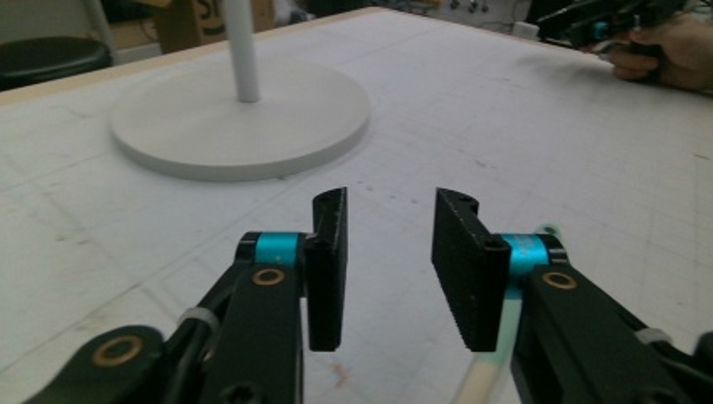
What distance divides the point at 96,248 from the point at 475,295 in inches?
7.50

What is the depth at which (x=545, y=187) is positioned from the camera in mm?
255

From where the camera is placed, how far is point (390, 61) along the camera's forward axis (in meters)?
0.449

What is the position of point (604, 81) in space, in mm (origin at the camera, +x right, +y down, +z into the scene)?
(301, -144, 435)

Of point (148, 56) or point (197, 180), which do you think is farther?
point (148, 56)

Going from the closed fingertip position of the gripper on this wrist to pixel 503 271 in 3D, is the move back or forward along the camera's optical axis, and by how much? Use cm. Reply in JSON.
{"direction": "back", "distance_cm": 3.7}

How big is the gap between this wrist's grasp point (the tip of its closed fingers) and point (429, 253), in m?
0.092

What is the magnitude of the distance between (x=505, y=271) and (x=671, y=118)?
417 mm

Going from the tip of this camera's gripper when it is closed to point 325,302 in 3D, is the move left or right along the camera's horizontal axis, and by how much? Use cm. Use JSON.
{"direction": "left", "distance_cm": 1.7}

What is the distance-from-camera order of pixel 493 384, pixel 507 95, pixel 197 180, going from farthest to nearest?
pixel 507 95
pixel 197 180
pixel 493 384

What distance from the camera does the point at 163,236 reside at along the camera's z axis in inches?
7.67

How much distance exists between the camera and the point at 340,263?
8.2 centimetres

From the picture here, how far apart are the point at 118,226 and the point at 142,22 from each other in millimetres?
2715

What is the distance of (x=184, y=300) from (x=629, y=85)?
521 mm

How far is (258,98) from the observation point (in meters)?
0.308

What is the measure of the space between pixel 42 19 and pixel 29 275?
6.197 ft

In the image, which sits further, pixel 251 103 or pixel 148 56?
pixel 148 56

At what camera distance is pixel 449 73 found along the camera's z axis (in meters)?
0.428

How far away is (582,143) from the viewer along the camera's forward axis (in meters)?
0.310

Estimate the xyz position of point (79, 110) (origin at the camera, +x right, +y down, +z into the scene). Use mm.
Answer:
(-231, -76, 303)

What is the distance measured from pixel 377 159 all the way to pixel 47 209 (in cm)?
20.5

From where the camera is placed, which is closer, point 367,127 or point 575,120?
point 367,127

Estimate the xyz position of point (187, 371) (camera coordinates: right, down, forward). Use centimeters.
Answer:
(-2.6, 2.6, 5.6)

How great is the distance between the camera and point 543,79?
42.8 centimetres

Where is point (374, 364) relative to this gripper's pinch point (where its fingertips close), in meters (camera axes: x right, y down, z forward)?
(-0.003, 0.059, 0.034)

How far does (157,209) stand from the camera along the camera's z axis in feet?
0.694

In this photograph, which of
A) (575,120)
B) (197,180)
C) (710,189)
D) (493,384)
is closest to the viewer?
(493,384)
